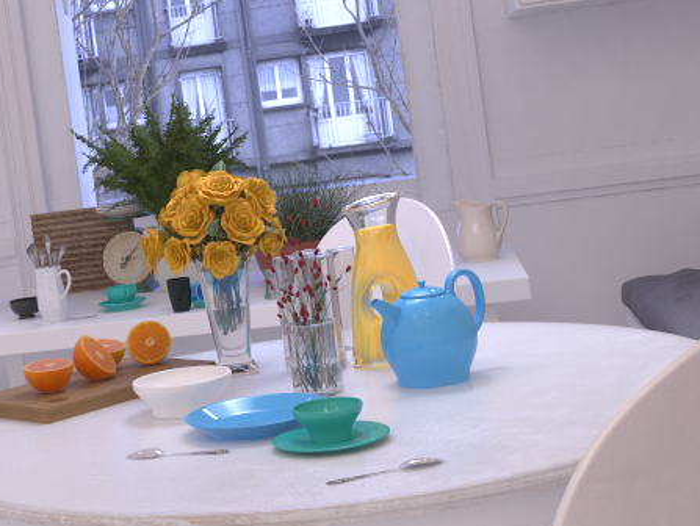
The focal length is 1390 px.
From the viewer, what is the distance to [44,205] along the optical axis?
419 cm

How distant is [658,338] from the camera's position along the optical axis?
2197mm

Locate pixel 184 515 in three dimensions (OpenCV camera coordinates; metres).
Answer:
(-0.18, 0.27, 1.50)

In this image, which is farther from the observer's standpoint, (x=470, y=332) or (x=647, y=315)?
(x=647, y=315)

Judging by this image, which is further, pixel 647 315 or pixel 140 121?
pixel 140 121

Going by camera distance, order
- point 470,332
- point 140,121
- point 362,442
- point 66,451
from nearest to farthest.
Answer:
point 362,442 → point 66,451 → point 470,332 → point 140,121

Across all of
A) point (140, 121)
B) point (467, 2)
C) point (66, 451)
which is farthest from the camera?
point (140, 121)

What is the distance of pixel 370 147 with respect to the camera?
7.46 metres

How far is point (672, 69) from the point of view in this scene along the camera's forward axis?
13.3 ft

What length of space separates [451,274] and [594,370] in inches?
9.5

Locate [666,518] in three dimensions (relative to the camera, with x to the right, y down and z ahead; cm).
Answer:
(23, 19, 107)

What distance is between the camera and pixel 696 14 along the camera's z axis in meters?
4.03

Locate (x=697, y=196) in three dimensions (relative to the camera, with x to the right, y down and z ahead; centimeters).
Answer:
(98, -19, 410)

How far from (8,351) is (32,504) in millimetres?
1657

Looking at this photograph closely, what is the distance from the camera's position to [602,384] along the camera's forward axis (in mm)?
1924

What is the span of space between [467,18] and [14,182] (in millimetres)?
1448

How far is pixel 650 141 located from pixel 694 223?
10.3 inches

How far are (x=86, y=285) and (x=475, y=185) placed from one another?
116 cm

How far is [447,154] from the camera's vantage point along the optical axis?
4150mm

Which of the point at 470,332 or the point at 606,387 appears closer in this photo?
the point at 606,387

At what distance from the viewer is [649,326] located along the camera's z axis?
3.54 metres

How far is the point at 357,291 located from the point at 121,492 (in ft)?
2.23

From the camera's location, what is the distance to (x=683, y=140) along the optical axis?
160 inches
